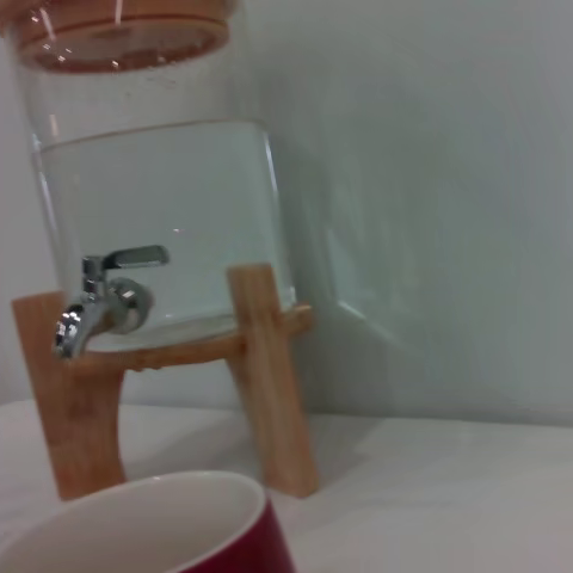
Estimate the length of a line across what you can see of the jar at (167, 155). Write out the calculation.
Physical size ≈ 14.4 cm
Edge pixels: (38, 180), (267, 137)
Apparent size = √((267 − 38)² + (180 − 137)²) = 233 px
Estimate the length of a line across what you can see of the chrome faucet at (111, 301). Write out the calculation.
Physical size ≈ 4.0 cm
Edge pixels: (83, 290), (146, 316)
Apparent size = √((146 − 83)² + (316 − 290)²) = 68 px
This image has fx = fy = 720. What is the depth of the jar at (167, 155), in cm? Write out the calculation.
Distance = focal length × physical size / apparent size = 720 × 14.4 / 233 = 44.5 cm
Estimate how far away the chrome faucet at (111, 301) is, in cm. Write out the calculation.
Distance = focal length × physical size / apparent size = 720 × 4.0 / 68 = 42.4 cm
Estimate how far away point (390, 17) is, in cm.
49.1
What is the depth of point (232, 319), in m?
0.443
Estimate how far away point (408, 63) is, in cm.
49.0
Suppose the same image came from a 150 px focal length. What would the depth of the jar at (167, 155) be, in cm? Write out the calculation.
Distance = focal length × physical size / apparent size = 150 × 14.4 / 233 = 9.3 cm
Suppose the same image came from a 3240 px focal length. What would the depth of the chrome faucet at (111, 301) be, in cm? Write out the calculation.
Distance = focal length × physical size / apparent size = 3240 × 4.0 / 68 = 190.6 cm
